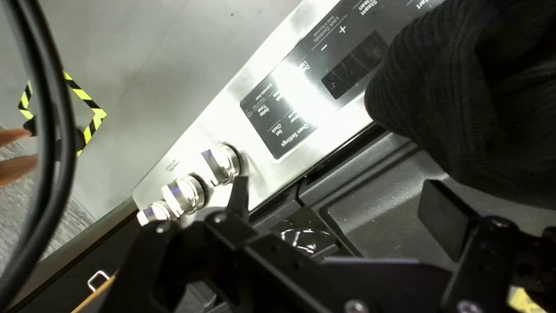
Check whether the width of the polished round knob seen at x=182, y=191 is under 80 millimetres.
Yes.
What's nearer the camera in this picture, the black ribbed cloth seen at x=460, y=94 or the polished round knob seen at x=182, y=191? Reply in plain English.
It's the black ribbed cloth.
